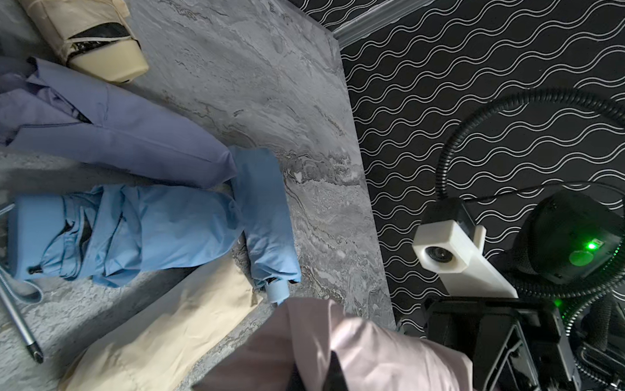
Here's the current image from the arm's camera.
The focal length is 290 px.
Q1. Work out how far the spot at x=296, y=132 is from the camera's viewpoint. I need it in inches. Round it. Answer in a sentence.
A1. The spot at x=296, y=132 has a depth from the camera of 21 in.

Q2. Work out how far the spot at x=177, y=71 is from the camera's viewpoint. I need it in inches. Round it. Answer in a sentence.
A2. The spot at x=177, y=71 has a depth from the camera of 14 in.

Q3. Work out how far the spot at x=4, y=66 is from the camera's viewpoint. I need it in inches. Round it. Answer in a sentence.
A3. The spot at x=4, y=66 has a depth from the camera of 8 in.

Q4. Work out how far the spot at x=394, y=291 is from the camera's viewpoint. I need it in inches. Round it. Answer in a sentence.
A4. The spot at x=394, y=291 has a depth from the camera of 31 in.

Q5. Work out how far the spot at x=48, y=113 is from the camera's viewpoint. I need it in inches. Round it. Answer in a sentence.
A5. The spot at x=48, y=113 has a depth from the camera of 8 in.

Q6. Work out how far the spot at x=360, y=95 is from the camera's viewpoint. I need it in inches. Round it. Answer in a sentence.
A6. The spot at x=360, y=95 has a depth from the camera of 32 in.

